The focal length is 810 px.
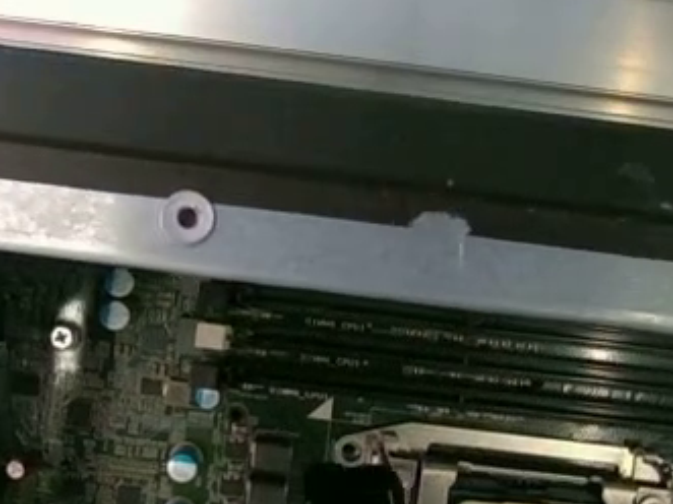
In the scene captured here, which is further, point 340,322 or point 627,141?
point 340,322

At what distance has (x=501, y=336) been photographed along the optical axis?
22.4cm

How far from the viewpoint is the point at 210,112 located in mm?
71

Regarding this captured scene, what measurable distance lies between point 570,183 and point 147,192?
0.038 metres

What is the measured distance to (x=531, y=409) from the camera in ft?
0.742

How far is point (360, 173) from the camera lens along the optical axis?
0.073 metres

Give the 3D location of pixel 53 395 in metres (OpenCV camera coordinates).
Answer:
(-0.077, 0.039, 0.220)

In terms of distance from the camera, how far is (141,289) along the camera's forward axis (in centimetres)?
22.0

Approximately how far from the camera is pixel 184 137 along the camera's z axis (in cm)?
7.1

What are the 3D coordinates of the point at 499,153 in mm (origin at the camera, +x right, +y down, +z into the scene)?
(15, -9, 73)

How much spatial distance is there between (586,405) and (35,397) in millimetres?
150

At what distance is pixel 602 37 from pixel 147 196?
21.5 centimetres

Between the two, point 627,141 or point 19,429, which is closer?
point 627,141

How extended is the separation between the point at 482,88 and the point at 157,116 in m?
0.192

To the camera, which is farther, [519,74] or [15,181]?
[519,74]

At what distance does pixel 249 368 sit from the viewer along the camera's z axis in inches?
8.71

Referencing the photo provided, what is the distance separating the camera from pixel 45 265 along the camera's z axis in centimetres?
21.9
